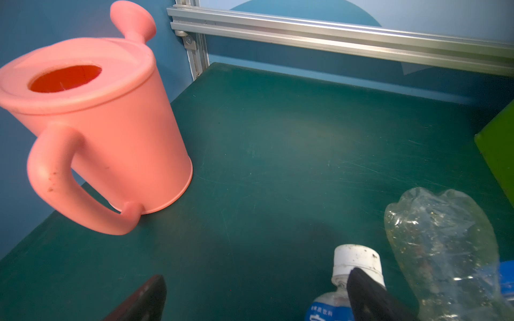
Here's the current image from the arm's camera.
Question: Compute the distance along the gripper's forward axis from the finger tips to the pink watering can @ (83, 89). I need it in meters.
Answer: Around 0.050 meters

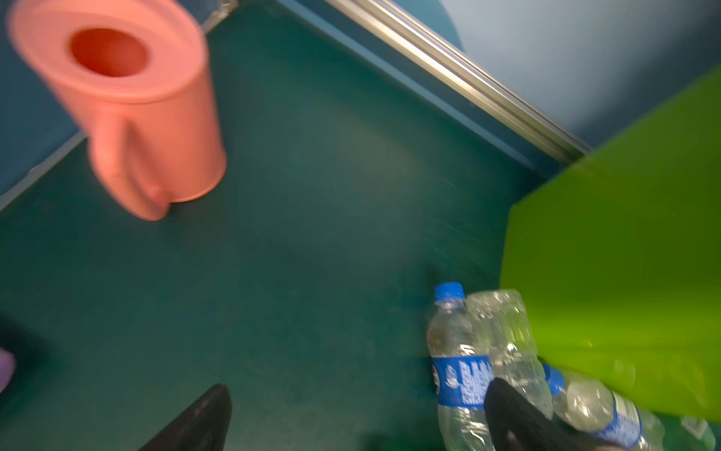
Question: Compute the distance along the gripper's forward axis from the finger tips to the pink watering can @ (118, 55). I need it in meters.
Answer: Around 0.141 meters

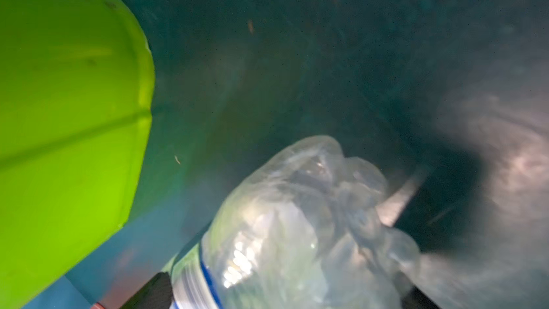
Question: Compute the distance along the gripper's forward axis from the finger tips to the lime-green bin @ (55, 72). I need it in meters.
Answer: Around 0.025 meters

